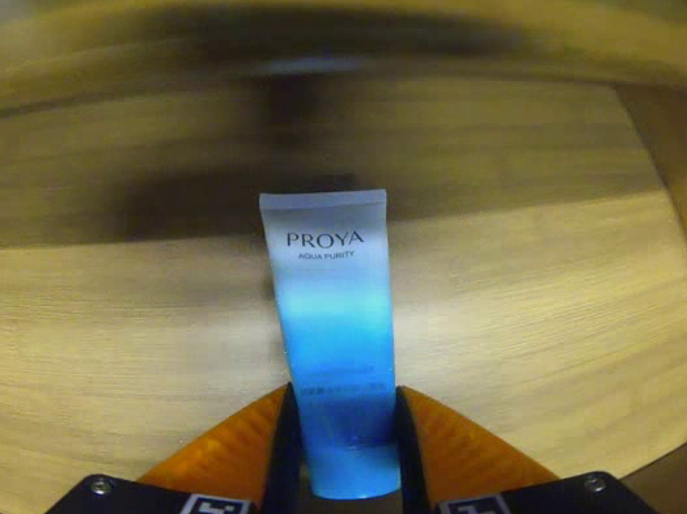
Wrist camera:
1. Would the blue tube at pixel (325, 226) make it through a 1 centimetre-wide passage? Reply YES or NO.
NO
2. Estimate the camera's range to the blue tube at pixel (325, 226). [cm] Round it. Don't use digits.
twelve centimetres
